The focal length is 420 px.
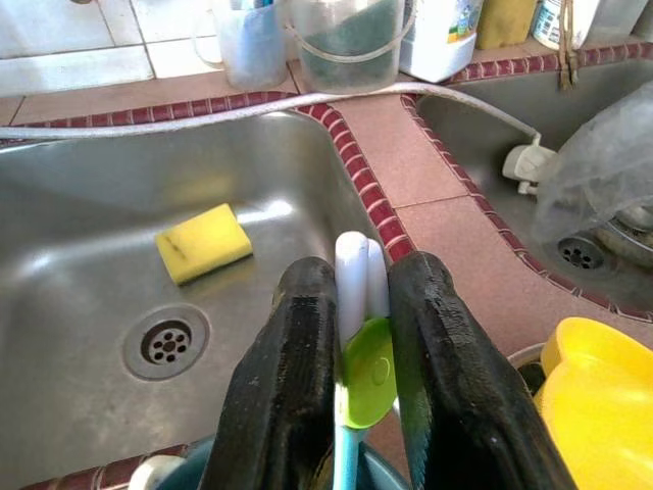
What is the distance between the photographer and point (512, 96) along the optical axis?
0.49m

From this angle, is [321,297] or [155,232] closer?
[321,297]

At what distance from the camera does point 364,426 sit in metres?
0.10

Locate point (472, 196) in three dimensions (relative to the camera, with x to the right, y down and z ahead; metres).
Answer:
(0.112, -0.036, 0.316)

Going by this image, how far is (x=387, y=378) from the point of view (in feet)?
0.33

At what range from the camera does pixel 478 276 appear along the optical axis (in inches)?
10.37

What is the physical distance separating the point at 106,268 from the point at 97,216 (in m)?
0.06

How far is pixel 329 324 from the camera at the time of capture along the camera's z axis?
72 millimetres

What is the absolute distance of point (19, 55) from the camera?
0.41m

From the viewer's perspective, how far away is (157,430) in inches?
14.19

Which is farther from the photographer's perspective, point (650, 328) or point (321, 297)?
point (650, 328)

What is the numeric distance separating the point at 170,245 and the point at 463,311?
43.7 centimetres

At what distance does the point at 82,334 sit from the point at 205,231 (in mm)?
165

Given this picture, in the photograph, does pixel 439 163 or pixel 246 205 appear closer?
pixel 439 163

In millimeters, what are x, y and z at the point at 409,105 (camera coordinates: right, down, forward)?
(83, -138, 412)

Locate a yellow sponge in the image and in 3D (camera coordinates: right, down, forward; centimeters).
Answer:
(202,242), at (-14.0, -0.1, 46.2)

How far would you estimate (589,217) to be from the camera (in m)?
0.46

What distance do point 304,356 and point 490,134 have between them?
1.707 ft
